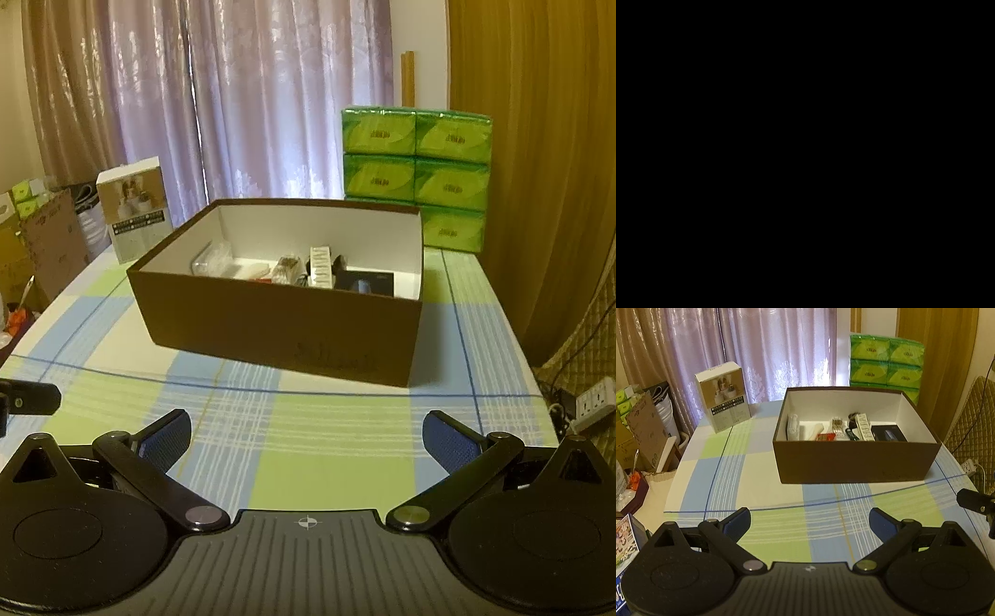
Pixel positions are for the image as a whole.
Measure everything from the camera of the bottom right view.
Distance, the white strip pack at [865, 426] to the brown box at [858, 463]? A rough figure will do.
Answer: 16 cm.
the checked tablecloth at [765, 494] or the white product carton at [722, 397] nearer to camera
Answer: The checked tablecloth.
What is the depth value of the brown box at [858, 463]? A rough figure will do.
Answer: 37 cm.
